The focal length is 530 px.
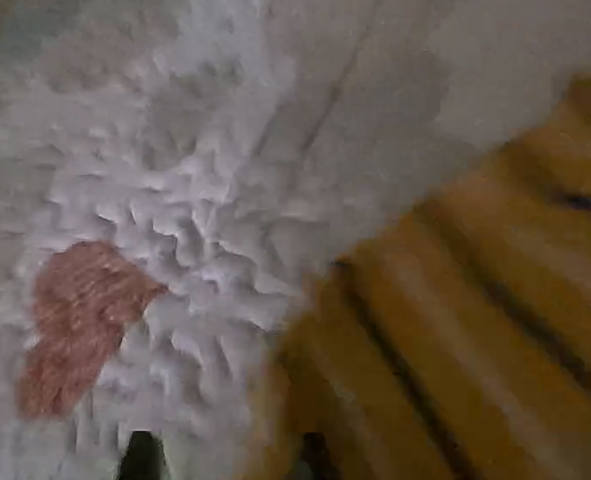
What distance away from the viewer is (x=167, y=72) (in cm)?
29.5

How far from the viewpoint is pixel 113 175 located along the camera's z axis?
0.27 meters

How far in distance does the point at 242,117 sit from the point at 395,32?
0.09 meters

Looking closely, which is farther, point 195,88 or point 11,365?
point 195,88

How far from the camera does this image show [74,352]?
0.742 feet

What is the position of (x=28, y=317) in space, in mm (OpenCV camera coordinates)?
(-138, 38, 249)

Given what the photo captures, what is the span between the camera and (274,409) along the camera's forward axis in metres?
0.18

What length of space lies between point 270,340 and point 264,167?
0.08 metres

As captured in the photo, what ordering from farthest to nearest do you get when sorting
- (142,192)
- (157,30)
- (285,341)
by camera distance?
1. (157,30)
2. (142,192)
3. (285,341)

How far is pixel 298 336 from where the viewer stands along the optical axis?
7.38 inches

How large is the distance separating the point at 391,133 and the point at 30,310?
196mm

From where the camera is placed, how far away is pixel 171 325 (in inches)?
8.39

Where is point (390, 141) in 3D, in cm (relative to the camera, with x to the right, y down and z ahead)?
(4.0, -4.1, 21.7)

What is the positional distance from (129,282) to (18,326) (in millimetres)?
75

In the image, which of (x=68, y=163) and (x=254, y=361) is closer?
(x=254, y=361)

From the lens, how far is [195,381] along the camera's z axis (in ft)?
0.64

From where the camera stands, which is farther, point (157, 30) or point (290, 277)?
point (157, 30)

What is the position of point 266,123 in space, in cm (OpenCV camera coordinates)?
(-1.2, -5.5, 24.6)

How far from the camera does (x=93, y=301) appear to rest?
0.776 feet

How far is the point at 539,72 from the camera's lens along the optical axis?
0.665 feet

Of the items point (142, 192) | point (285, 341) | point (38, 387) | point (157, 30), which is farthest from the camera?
point (157, 30)

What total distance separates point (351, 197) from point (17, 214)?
20.4cm

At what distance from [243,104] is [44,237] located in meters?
0.13
